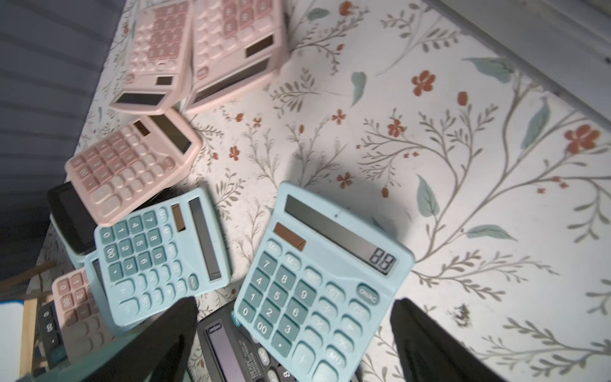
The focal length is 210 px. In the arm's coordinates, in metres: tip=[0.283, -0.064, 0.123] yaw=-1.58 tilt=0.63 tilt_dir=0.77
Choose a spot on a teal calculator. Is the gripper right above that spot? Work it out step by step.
Teal calculator: pixel (329, 269)
Spot straight below the gripper: (347, 250)
Offset right in the image: about -0.015 m
Offset up in the image: about -0.018 m
Image right, in the arm's axes = (cos(yaw), sin(yaw)) = (cos(-1.58), sin(-1.58)) = (-0.009, -1.000)
Image up, in the arm's axes = (-sin(yaw), cos(yaw)) = (1.000, -0.009)
Move = offset right * image right + offset up * image up = -0.015 * (-0.009, -1.000) + (-0.018) * (1.000, -0.009) = (-0.018, 0.015) m
Target = tip + move = (0.283, -0.064) + (-0.018, 0.015) = (0.265, -0.049) m
Length of the move = sqrt((-0.018)^2 + 0.015^2) = 0.023 m
Lined up (within 0.02 m)? 0.023 >= 0.02, so no
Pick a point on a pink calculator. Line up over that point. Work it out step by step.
Pink calculator: pixel (143, 159)
Spot straight below the gripper: (347, 250)
Offset right in the image: about -0.266 m
Offset up in the image: about 0.077 m
Image right, in the arm's axes = (cos(yaw), sin(yaw)) = (cos(-1.58), sin(-1.58)) = (-0.009, -1.000)
Image up, in the arm's axes = (-sin(yaw), cos(yaw)) = (1.000, -0.009)
Move = offset right * image right + offset up * image up = -0.266 * (-0.009, -1.000) + 0.077 * (1.000, -0.009) = (0.079, 0.265) m
Target = tip + move = (0.283, -0.064) + (0.079, 0.265) = (0.362, 0.201) m
Length of the move = sqrt(0.079^2 + 0.265^2) = 0.277 m
Lined up already (within 0.02 m)? 0.277 >= 0.02, so no
